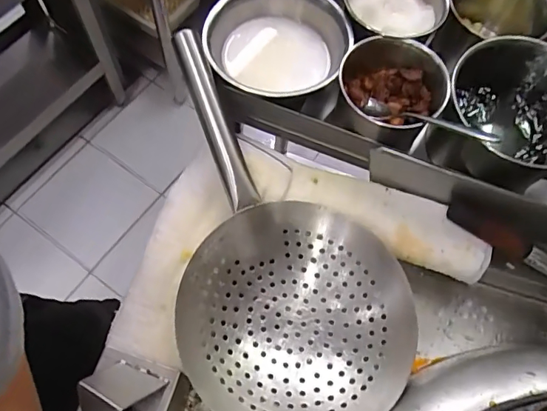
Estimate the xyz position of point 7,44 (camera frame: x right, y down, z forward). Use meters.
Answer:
(-0.816, -0.493, 1.404)

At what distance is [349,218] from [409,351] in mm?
146

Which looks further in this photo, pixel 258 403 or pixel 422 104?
pixel 422 104

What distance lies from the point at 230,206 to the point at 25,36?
4.053 feet

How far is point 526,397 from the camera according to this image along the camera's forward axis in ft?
1.297

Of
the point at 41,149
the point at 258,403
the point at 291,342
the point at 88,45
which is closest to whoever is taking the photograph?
the point at 258,403

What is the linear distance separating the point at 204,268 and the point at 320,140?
0.204 meters

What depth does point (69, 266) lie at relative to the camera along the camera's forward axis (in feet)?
4.160

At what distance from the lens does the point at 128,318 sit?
473 millimetres

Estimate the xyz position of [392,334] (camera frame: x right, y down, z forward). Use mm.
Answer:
(121, 131, 480)

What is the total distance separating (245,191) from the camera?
50.8 centimetres

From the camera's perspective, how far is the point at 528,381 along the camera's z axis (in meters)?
0.411

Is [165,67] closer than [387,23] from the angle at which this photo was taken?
No

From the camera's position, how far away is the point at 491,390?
1.361ft

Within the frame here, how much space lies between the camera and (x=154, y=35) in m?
1.300

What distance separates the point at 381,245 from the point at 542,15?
311mm

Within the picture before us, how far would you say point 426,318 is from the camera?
0.526 meters

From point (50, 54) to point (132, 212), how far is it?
21.52 inches

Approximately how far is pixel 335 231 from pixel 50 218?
1.076 metres

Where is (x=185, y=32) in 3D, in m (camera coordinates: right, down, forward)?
(-0.094, -0.185, 0.496)

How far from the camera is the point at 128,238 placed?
51.28 inches

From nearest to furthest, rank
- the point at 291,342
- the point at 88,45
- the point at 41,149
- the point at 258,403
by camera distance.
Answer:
the point at 258,403 < the point at 291,342 < the point at 88,45 < the point at 41,149
